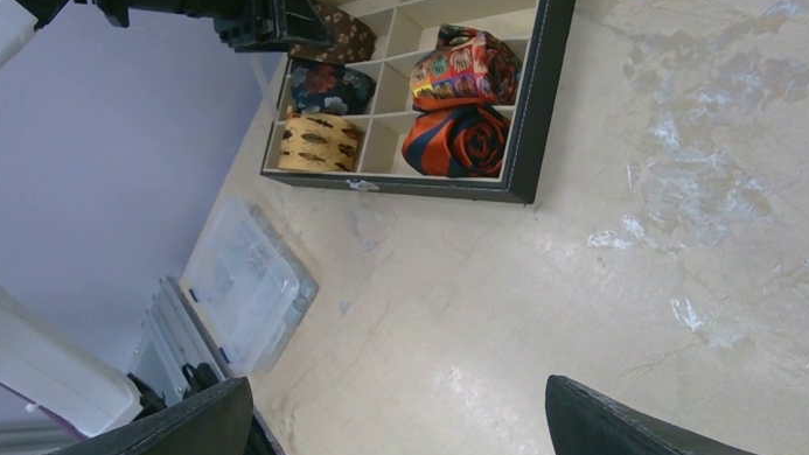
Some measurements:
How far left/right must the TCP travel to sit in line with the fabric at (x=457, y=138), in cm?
4.8 cm right
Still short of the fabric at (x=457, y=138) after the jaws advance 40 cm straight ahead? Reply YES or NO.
NO
